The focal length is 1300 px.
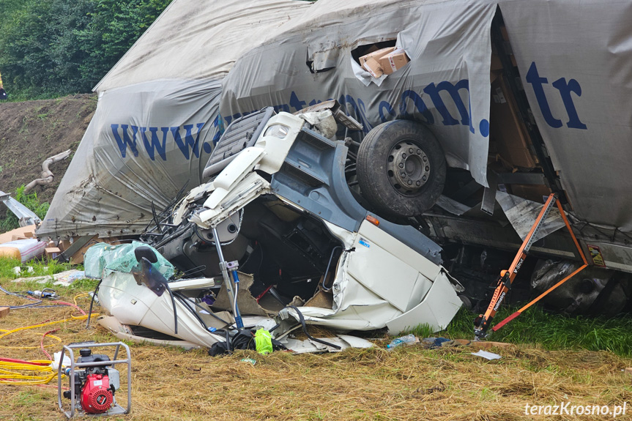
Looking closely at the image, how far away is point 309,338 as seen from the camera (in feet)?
32.4

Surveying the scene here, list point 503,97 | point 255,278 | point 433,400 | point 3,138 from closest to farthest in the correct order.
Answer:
1. point 433,400
2. point 503,97
3. point 255,278
4. point 3,138

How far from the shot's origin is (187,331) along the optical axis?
978cm

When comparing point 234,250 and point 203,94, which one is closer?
point 234,250

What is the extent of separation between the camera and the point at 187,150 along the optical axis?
17078 millimetres

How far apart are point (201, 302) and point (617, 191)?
3.47 meters

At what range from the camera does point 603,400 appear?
22.8ft

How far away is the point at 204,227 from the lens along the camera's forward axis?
31.3ft

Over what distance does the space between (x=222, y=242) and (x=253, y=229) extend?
1111 mm

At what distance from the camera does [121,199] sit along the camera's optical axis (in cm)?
1881

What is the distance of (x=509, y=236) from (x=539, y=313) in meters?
0.72

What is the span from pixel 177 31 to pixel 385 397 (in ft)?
44.2

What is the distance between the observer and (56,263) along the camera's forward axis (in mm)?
19500

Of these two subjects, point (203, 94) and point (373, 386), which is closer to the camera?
point (373, 386)

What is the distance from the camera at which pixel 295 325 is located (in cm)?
1011

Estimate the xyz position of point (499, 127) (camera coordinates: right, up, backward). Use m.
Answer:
(1.41, 0.64, -9.95)

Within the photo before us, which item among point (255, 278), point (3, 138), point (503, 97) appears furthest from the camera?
point (3, 138)

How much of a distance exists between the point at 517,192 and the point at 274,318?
2.25m

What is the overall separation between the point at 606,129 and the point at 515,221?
2.07 m

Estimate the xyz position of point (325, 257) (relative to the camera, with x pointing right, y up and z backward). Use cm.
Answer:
(8, -39, -1089)

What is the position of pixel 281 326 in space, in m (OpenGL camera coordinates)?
(-0.27, -0.89, -10.02)

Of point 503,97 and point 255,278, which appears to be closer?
point 503,97

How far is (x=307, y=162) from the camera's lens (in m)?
10.4
